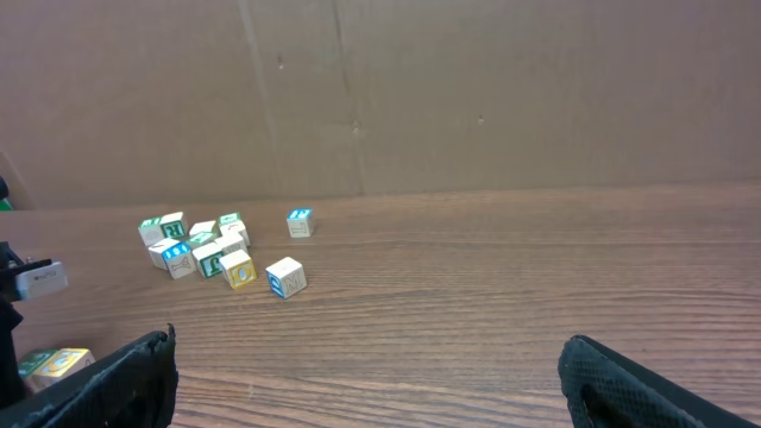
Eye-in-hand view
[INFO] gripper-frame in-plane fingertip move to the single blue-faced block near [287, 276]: Left by 3.9 inches, down by 6.4 inches.
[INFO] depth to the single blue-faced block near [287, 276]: 16.3 inches.
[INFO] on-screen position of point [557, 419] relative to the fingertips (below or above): Below.
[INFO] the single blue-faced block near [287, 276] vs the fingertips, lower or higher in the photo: Higher.
